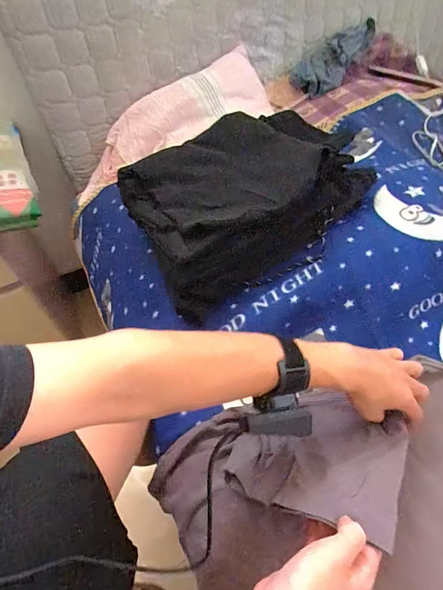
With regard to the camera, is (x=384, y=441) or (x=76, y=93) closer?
(x=384, y=441)

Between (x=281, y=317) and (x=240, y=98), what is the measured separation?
69.3 centimetres

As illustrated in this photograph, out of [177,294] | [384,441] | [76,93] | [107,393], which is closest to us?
[107,393]

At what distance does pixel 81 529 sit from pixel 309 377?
0.306 metres

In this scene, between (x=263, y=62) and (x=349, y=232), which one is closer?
(x=349, y=232)

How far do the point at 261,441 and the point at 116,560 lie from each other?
210mm

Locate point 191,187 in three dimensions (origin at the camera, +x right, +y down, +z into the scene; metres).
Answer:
(-0.049, -0.178, 0.556)

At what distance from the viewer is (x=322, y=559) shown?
262 mm

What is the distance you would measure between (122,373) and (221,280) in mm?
294

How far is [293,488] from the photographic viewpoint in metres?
0.360

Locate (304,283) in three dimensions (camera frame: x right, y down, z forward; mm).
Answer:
(129, -18, 523)

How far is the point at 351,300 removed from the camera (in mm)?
527

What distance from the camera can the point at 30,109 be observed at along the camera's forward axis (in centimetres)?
98.3

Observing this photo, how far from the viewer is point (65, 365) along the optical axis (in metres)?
0.240

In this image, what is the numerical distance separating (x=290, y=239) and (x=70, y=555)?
0.485 metres

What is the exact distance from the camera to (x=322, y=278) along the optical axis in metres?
0.525

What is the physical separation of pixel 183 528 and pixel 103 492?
0.387ft

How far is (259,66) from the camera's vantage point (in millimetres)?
1033

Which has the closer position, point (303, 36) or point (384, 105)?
point (384, 105)

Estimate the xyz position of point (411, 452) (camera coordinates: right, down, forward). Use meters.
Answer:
(0.261, 0.216, 0.461)

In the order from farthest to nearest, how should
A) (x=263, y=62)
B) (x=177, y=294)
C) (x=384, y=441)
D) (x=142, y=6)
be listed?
(x=263, y=62)
(x=142, y=6)
(x=177, y=294)
(x=384, y=441)

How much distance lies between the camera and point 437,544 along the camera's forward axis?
0.393 metres

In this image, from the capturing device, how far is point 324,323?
20.69 inches
